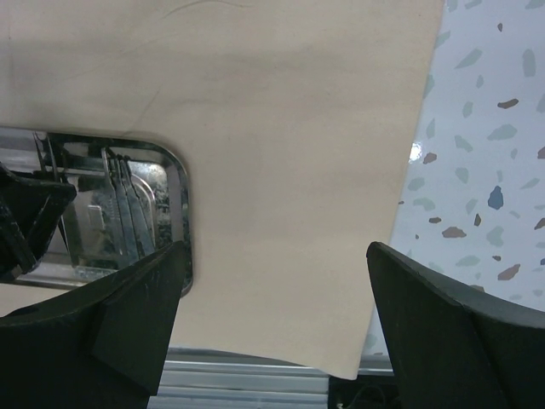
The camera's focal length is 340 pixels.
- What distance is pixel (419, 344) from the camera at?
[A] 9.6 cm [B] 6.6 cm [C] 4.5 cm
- A
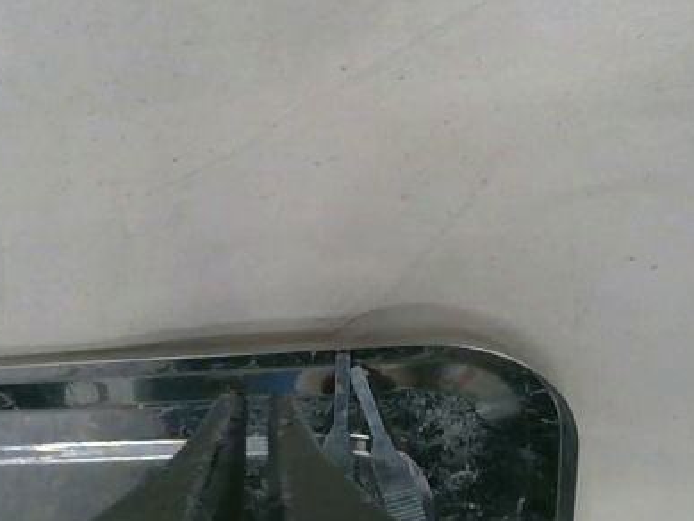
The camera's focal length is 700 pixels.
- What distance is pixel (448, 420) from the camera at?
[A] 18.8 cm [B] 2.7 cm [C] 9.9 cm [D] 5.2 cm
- A
